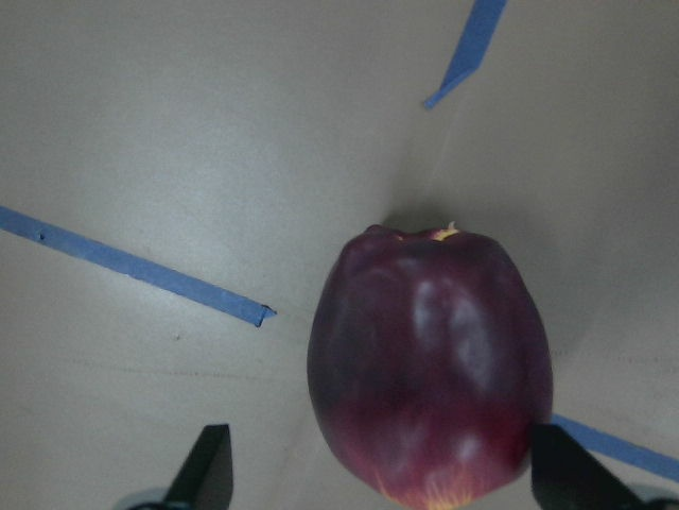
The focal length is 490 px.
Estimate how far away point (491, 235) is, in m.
0.18
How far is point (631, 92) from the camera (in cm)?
16.7
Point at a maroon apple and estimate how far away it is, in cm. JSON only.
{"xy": [429, 362], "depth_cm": 13.5}
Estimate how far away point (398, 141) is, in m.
0.18
